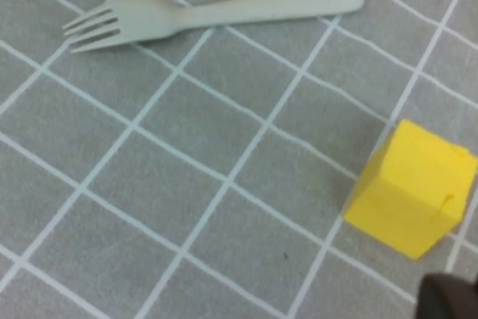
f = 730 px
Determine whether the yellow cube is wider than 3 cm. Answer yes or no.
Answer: yes
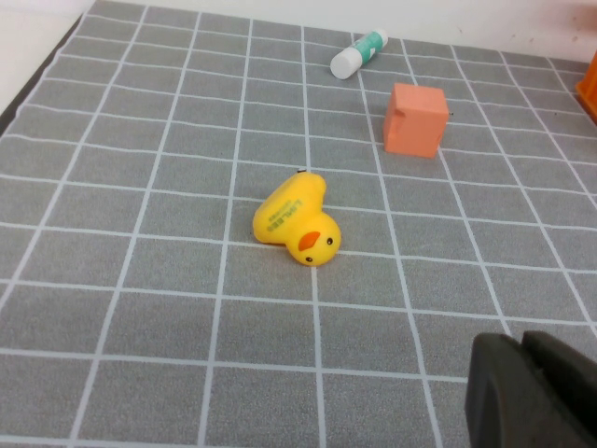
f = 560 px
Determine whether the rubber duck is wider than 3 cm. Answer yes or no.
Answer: yes
